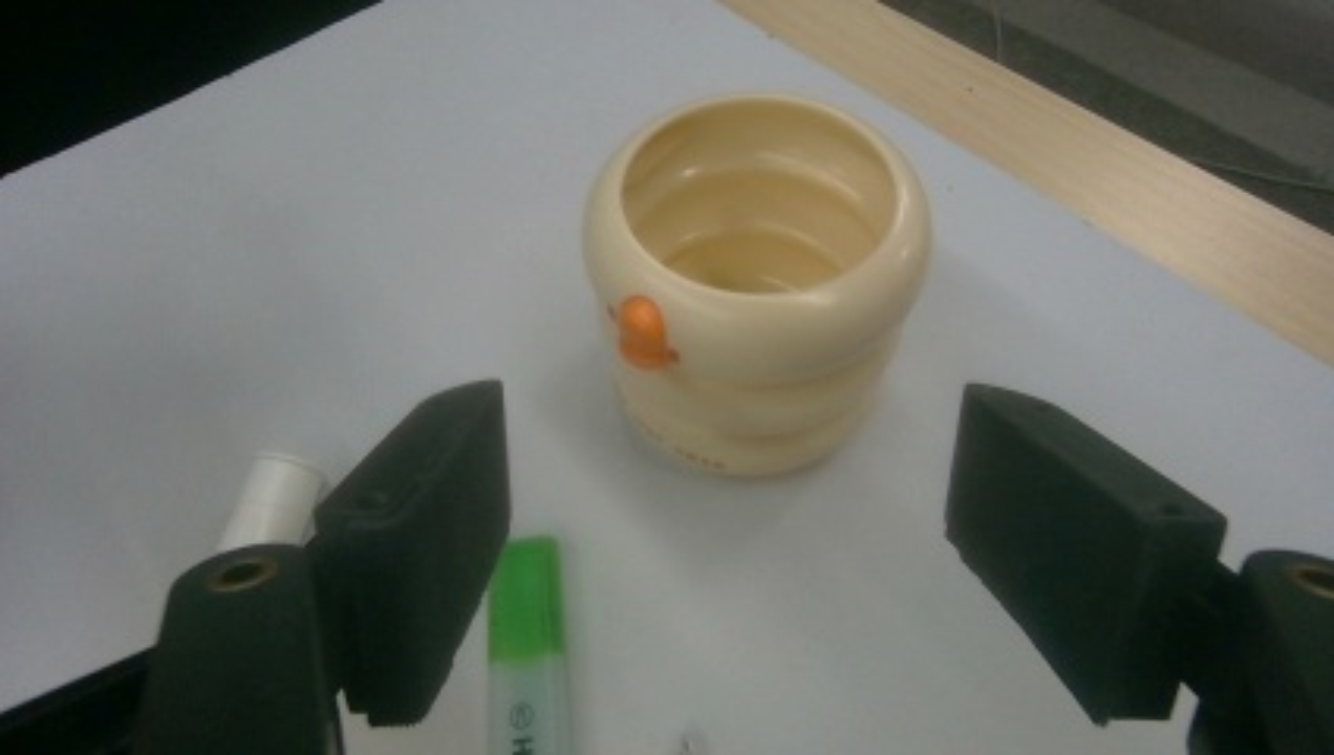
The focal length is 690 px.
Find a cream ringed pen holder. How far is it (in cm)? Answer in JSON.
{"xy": [756, 224], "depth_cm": 24.8}
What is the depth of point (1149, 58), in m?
1.38
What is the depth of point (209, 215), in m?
0.34
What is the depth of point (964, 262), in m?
0.30
